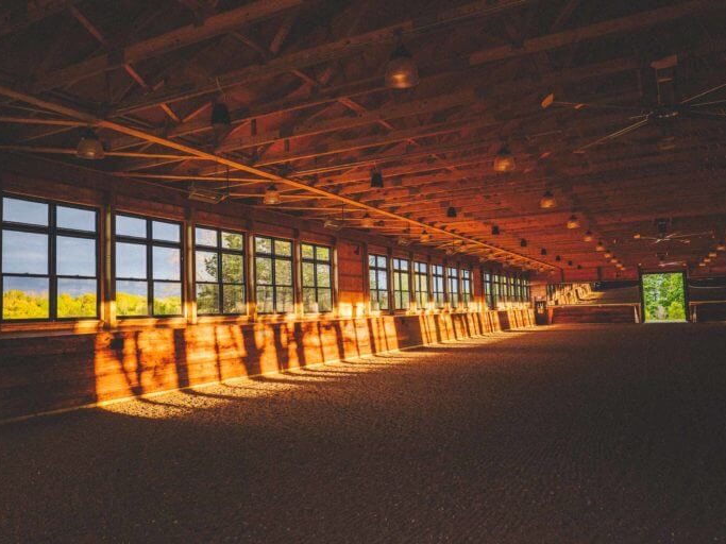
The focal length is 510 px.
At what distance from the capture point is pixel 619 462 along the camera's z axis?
3.79m

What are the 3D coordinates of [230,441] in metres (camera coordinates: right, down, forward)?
(-1.27, 1.62, 4.84)

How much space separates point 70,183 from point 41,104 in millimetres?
3422

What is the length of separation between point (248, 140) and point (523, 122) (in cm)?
419

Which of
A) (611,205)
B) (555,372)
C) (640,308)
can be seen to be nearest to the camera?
(555,372)

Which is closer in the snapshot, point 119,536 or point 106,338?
point 119,536

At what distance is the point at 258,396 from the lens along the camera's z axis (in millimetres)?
7374

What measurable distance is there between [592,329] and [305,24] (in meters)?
21.6

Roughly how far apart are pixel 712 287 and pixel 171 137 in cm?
3542

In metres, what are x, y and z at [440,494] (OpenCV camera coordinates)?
(0.50, 1.44, 3.27)

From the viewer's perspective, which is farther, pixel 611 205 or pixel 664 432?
pixel 611 205

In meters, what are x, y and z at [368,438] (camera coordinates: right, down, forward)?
(0.05, 1.56, 4.76)

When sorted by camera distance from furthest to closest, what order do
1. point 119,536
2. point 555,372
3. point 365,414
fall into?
point 555,372 > point 365,414 > point 119,536

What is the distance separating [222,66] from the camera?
6388mm

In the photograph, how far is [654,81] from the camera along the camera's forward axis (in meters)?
5.90

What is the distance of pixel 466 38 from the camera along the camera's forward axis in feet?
21.2

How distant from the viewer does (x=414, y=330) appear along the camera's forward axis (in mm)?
16032

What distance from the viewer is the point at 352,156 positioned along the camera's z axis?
30.3ft

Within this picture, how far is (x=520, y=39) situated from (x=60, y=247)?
26.0 ft

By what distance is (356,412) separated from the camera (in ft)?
19.5

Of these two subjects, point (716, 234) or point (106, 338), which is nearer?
point (106, 338)

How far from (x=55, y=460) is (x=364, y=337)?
30.4 feet

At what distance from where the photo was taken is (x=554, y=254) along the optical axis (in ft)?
83.6
